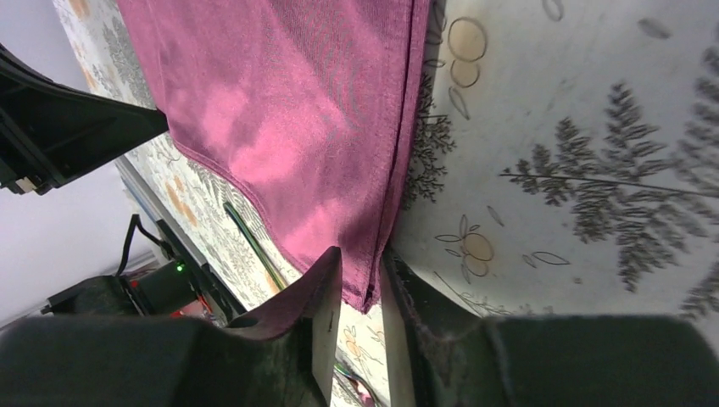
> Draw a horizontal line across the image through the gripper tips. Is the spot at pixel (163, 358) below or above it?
The spot at pixel (163, 358) appears below the gripper tips in the image.
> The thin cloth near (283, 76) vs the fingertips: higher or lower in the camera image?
The thin cloth near (283, 76) is higher in the camera image.
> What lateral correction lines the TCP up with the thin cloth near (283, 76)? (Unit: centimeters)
3.1 centimeters to the left to line up with the thin cloth near (283, 76).
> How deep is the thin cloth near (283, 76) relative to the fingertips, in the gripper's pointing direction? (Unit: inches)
2.1 inches from the fingertips.
